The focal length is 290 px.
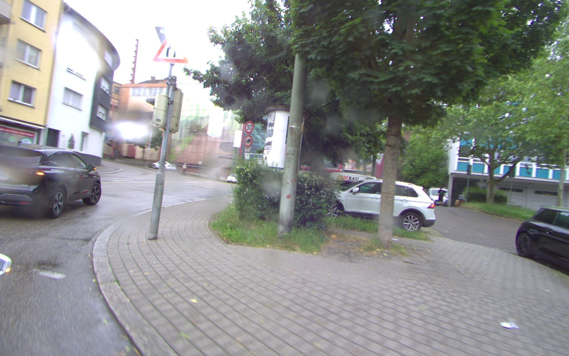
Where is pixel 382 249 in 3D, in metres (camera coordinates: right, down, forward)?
(1.97, 1.26, 5.97)

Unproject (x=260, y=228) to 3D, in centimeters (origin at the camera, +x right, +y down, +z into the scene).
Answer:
(-59, 96, 690)

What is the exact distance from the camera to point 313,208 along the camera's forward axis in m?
7.11

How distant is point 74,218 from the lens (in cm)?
718

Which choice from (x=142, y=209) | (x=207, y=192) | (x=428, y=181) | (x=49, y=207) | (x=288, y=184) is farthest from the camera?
(x=428, y=181)

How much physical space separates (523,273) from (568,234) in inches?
76.1

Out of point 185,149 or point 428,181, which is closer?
point 428,181

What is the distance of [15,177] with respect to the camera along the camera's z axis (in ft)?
19.2

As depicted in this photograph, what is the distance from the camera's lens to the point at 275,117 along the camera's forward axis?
359 inches

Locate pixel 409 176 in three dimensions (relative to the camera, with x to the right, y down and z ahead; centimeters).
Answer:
(1695, -123, 4014)

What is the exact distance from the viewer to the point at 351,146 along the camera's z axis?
10750 millimetres

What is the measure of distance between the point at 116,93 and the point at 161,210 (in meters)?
72.8

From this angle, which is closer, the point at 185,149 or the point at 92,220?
the point at 92,220

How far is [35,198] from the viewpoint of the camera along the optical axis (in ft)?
19.7

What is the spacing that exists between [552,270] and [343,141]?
22.4 ft

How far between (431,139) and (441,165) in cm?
2411

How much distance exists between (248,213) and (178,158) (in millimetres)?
57217

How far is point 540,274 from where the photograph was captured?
5721 mm

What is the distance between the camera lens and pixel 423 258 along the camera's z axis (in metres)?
6.09

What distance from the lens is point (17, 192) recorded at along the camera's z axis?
589 cm

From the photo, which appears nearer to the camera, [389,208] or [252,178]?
[389,208]

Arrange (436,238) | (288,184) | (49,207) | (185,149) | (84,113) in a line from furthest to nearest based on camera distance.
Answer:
1. (185,149)
2. (84,113)
3. (436,238)
4. (49,207)
5. (288,184)

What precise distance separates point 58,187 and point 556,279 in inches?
419
